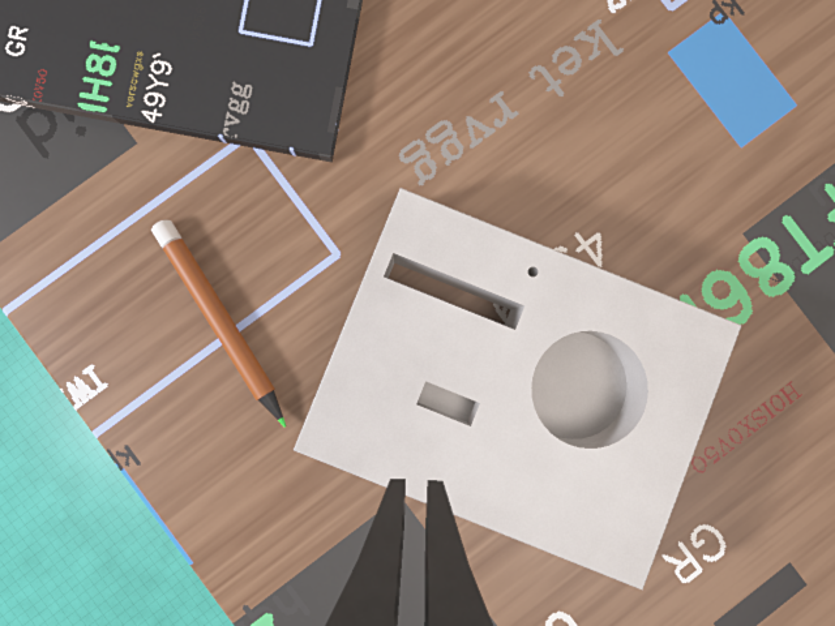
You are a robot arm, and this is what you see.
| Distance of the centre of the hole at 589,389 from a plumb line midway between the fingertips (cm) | 7.9 cm |
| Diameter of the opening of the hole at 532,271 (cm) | 0.5 cm |
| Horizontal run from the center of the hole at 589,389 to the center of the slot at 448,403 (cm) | 6.1 cm |
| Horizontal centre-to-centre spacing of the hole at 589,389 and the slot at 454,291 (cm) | 7.2 cm |
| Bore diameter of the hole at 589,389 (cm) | 5.1 cm |
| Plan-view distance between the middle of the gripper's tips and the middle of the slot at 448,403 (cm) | 2.0 cm |
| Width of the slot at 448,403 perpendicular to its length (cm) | 1.1 cm |
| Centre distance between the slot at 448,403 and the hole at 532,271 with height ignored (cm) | 6.8 cm |
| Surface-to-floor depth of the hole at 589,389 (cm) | 2.5 cm |
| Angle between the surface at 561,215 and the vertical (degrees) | 90 degrees |
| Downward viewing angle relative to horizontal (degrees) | 87 degrees |
